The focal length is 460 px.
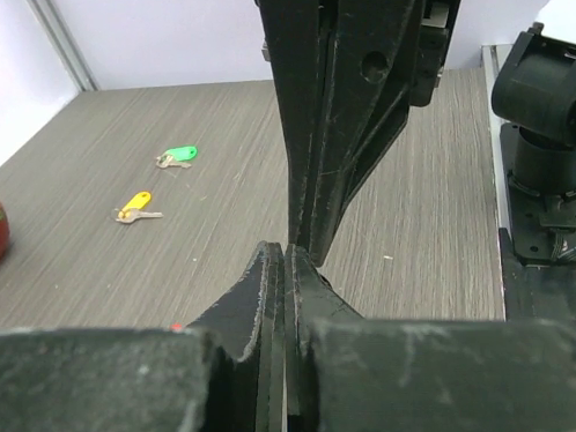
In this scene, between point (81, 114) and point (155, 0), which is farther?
point (81, 114)

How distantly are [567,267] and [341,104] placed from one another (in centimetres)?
32.2

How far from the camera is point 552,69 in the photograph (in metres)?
0.33

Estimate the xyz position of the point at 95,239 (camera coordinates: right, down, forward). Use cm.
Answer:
(-22.0, 2.7, 52.1)

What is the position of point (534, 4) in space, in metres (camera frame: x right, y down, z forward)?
(0.330, -0.283, 0.586)

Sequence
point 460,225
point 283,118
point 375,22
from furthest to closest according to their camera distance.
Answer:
point 460,225, point 283,118, point 375,22

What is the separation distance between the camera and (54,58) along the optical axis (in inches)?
32.03

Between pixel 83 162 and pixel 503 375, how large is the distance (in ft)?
2.29

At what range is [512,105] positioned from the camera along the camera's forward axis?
356 millimetres

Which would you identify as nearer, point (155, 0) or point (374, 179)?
point (374, 179)

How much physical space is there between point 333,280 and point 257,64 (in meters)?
0.47

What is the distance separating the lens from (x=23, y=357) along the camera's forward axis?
34 mm

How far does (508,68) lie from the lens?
1.161ft

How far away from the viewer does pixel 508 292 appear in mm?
363

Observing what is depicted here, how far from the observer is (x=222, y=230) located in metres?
0.49

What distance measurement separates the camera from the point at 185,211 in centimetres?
52.2

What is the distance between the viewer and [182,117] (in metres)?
0.69

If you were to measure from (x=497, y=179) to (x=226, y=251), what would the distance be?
0.936 feet

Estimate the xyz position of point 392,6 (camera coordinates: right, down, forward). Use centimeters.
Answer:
(2.7, -5.4, 11.3)

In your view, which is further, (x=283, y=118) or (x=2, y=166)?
(x=2, y=166)

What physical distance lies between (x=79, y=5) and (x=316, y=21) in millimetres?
801

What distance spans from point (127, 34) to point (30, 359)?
0.85m

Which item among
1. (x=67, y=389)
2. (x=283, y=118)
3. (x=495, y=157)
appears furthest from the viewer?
(x=495, y=157)
